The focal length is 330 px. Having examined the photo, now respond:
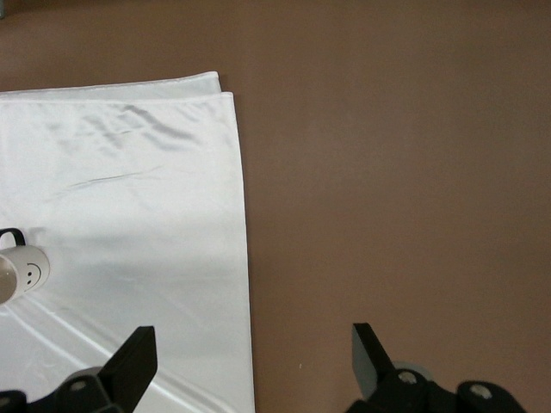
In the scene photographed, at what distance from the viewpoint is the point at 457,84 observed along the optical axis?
0.61m

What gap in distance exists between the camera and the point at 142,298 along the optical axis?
2.087 feet

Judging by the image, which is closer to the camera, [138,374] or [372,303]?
[138,374]

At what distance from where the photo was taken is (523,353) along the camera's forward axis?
0.65 meters

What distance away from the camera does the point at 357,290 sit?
63.7 centimetres

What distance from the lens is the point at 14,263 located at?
0.56m

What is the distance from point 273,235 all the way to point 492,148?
439mm

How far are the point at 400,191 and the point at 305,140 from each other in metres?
0.20

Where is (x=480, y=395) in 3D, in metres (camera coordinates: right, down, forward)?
(0.058, 0.053, 0.093)

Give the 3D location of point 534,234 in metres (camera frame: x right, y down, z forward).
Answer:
(0.489, 0.051, 0.628)

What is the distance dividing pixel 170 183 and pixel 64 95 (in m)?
0.25

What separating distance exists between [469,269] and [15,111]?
0.90 meters

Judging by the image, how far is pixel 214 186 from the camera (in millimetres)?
620

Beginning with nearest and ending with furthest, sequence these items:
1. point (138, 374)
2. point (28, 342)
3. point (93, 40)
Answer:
point (138, 374), point (93, 40), point (28, 342)

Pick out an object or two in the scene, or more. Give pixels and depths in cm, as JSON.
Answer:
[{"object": "mug", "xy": [18, 273], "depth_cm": 55.7}]

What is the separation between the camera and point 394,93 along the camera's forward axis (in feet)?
2.00

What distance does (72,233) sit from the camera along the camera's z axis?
0.63m

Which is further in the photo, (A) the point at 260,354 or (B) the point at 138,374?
(A) the point at 260,354
